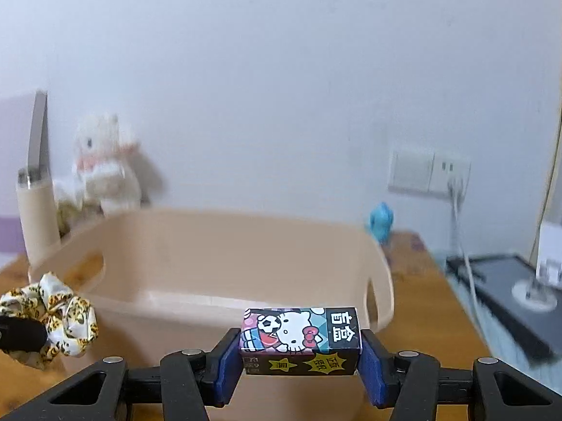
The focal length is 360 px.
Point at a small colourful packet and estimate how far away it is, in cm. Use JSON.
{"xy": [280, 341], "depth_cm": 12.7}
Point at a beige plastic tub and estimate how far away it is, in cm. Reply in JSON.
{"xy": [181, 276], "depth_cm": 42.1}
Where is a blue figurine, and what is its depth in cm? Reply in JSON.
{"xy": [380, 221], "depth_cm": 64.9}
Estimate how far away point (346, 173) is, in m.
0.701
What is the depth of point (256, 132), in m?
0.670
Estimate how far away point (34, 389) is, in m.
0.260
